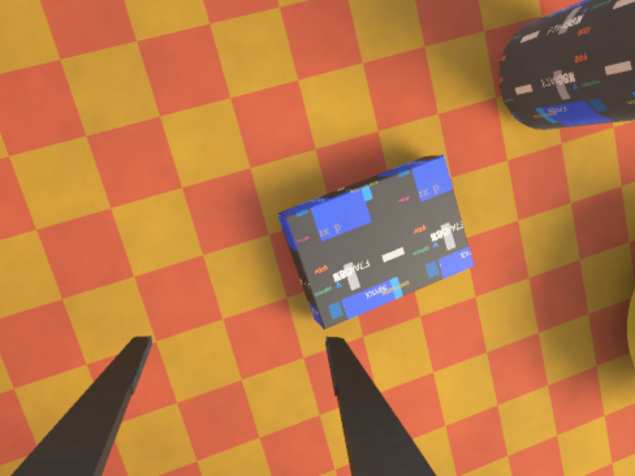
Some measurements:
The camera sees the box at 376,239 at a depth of 11 inches.
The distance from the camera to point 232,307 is 11 inches.
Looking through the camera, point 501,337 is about 13 inches away.
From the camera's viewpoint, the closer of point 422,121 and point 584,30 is point 584,30.
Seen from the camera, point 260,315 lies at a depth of 11 inches.
